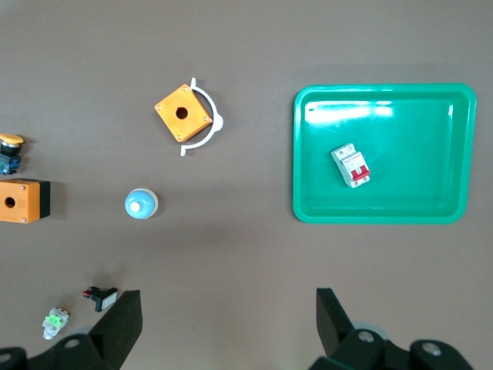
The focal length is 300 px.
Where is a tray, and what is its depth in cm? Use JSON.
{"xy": [411, 131], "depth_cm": 57.6}
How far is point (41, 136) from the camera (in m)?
0.61
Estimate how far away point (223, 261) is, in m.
0.64
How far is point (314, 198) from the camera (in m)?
0.60
